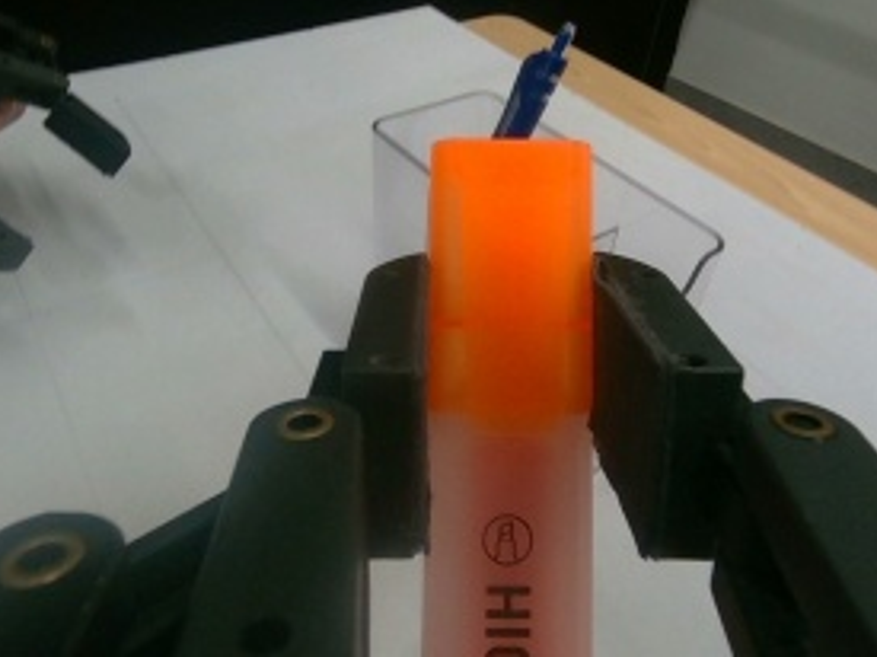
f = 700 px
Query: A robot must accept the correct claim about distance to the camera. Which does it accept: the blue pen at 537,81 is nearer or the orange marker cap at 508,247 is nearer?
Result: The orange marker cap is nearer
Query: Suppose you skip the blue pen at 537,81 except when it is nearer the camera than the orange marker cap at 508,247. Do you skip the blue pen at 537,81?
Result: Yes
